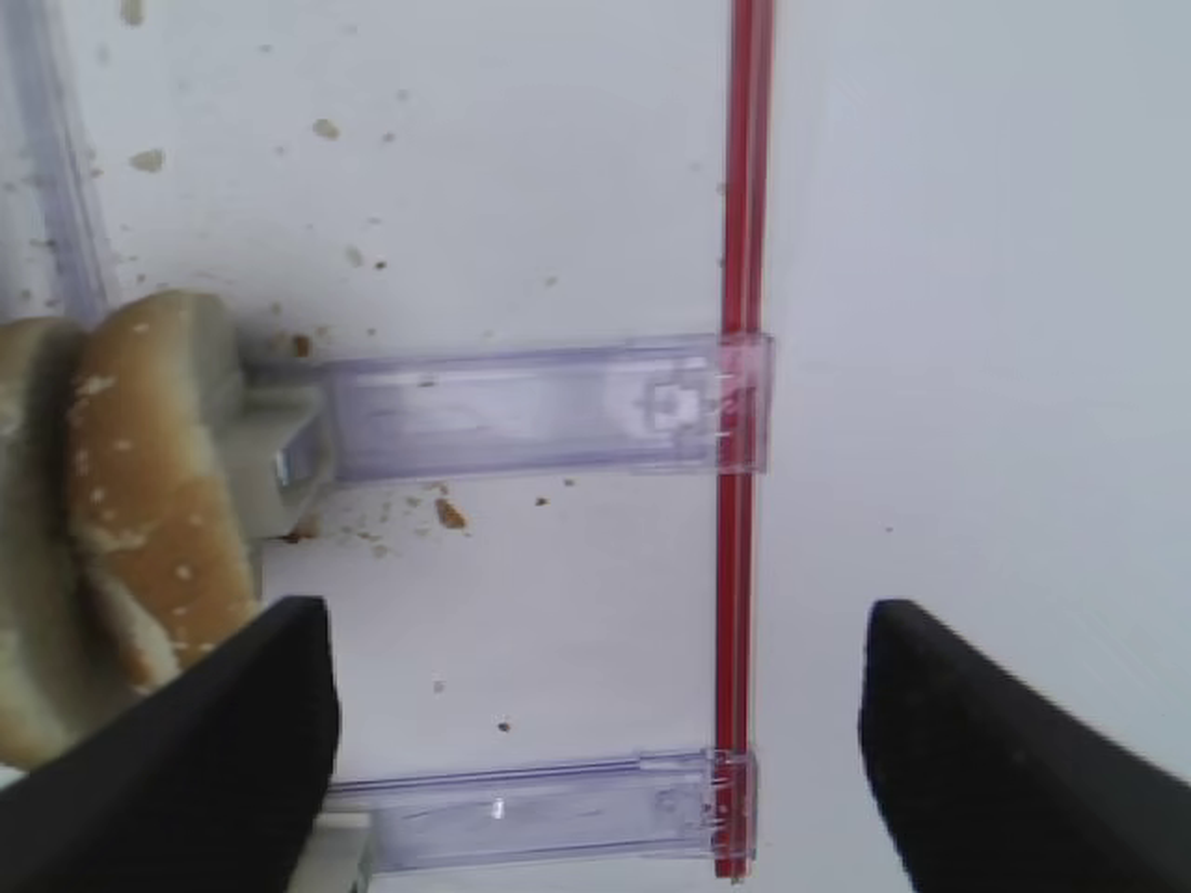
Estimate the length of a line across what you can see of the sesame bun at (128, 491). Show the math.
Actual span ≈ 2.9 cm
Edges: (67, 496), (227, 485)
Apparent span = sqrt((227 - 67)^2 + (496 - 485)^2) = 160 px
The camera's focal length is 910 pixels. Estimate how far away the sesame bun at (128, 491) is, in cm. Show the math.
Distance = focal length * actual span / apparent span = 910 * 2.9 / 160 = 16.5 cm
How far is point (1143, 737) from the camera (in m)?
0.293
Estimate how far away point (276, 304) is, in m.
0.228
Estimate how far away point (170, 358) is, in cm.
16.3
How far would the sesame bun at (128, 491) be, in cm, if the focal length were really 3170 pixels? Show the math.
Distance = focal length * actual span / apparent span = 3170 * 2.9 / 160 = 57.5 cm
